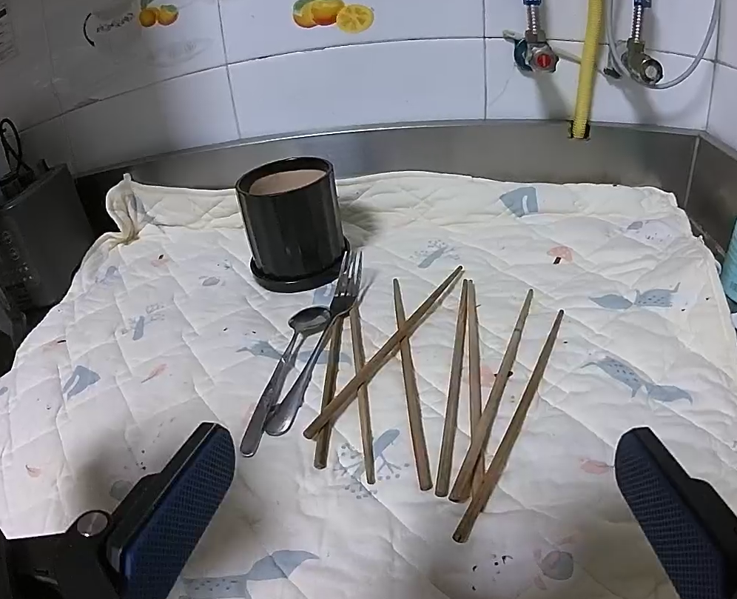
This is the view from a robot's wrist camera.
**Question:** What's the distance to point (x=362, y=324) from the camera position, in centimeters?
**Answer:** Approximately 41.9cm.

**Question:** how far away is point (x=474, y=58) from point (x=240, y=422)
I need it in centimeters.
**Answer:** approx 48.0cm

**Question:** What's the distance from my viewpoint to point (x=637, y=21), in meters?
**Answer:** Estimated at 0.390m.

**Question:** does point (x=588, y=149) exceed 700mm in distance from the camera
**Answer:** no

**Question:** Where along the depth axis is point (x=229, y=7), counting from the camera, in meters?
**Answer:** About 0.479m from the camera.

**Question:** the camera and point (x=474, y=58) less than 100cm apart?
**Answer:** yes

